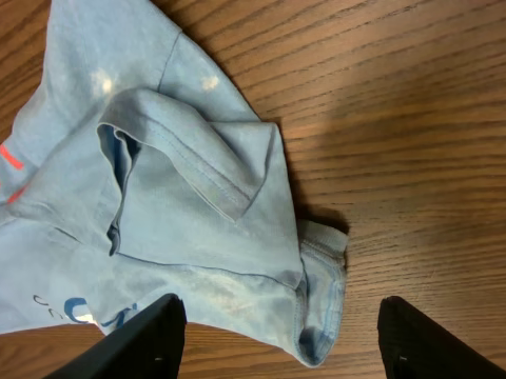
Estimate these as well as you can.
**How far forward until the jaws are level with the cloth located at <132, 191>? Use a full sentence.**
Depth-wise, along the approach, the cloth located at <132, 191> lies in front of the fingers by 10.9 cm.

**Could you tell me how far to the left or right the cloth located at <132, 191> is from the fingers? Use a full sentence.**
Taken left-right from the claw, the cloth located at <132, 191> is located 8.8 cm left.

